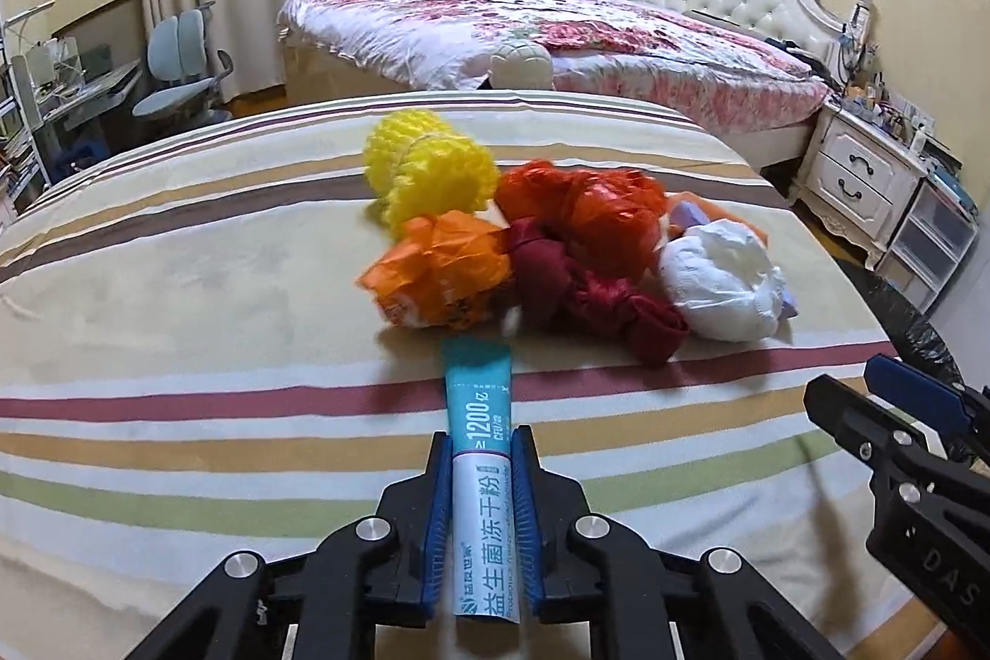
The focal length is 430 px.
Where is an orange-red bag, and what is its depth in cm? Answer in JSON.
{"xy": [581, 199], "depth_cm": 15.9}
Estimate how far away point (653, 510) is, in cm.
11.4
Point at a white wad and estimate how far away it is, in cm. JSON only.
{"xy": [723, 280], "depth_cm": 14.1}
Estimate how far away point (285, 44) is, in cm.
148.1
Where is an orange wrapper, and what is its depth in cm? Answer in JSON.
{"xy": [440, 276], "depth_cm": 12.9}
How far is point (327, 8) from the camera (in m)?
1.024
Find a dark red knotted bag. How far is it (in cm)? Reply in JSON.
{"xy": [588, 294], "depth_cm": 14.5}
